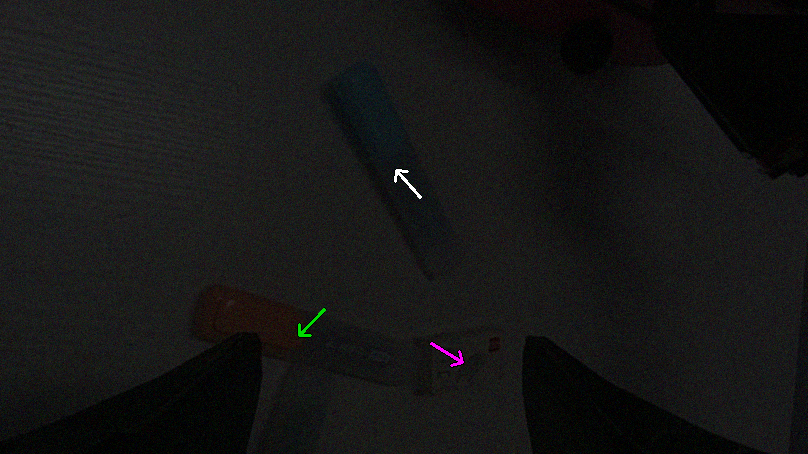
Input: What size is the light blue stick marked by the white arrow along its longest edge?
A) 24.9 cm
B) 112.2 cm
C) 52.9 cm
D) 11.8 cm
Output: D
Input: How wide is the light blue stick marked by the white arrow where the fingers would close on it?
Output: 2.2 cm
